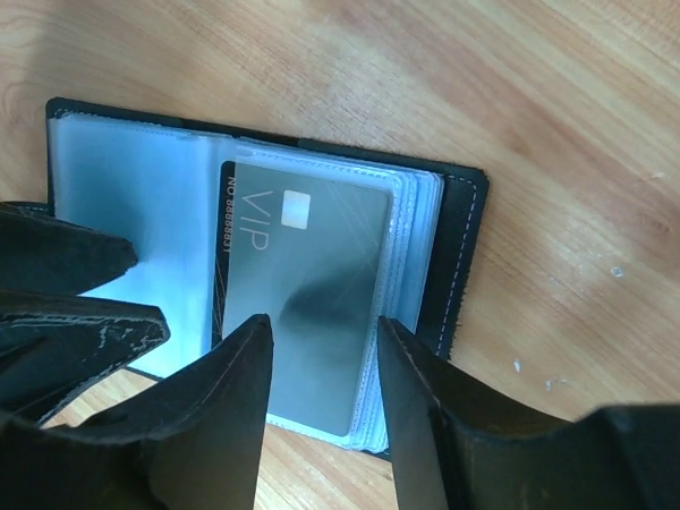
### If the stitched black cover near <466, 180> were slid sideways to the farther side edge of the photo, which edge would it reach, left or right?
left

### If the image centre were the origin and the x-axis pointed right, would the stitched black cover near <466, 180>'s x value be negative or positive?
positive

